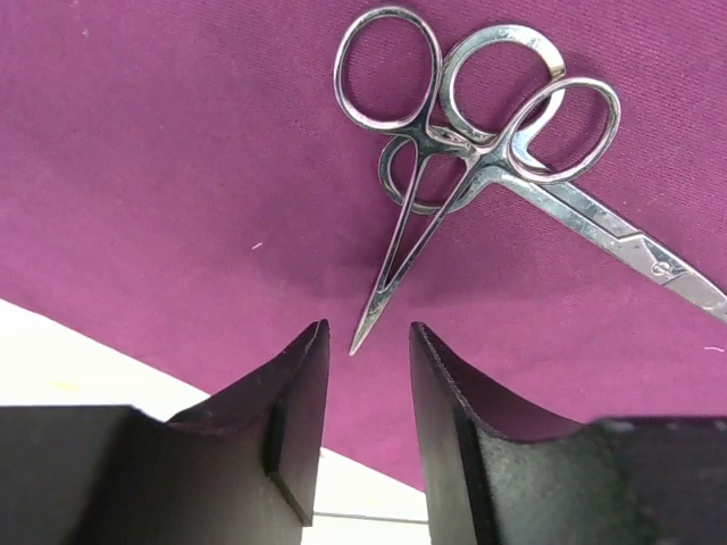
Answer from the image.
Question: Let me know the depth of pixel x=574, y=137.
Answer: It's about 10.9 centimetres away.

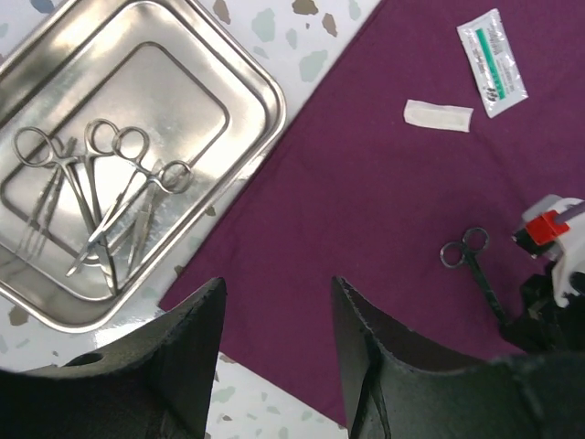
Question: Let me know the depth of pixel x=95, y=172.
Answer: It's about 28.3 centimetres away.

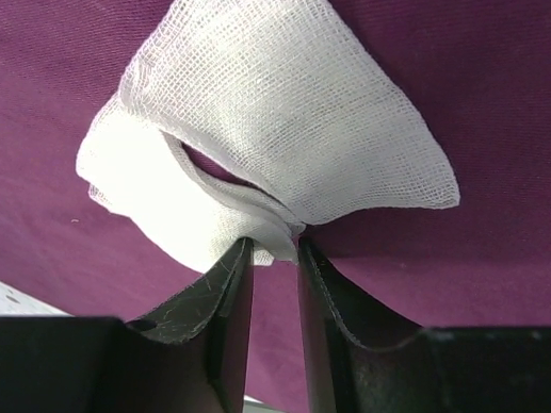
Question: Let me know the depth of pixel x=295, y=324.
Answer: It's about 19.1 centimetres away.

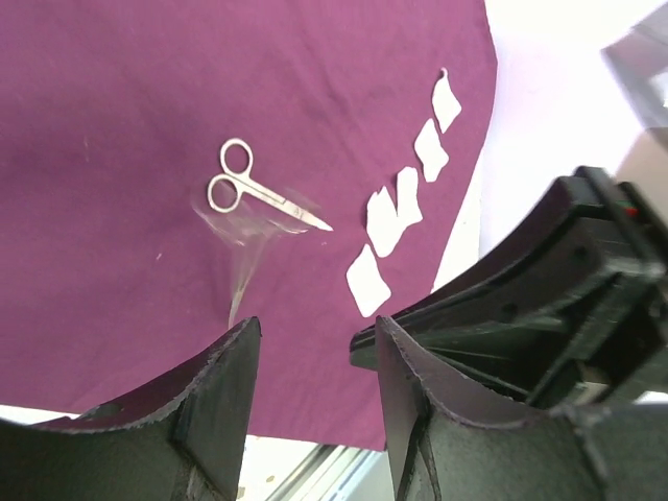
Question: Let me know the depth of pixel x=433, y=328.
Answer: It's about 17.2 centimetres away.

